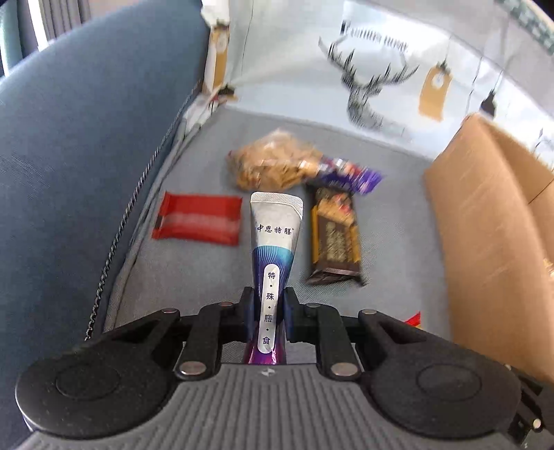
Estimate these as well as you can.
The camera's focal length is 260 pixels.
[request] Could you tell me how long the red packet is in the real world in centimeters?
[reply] It's about 8.1 centimetres long.
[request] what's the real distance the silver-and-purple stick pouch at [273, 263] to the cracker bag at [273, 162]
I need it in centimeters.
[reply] ~12.9 centimetres
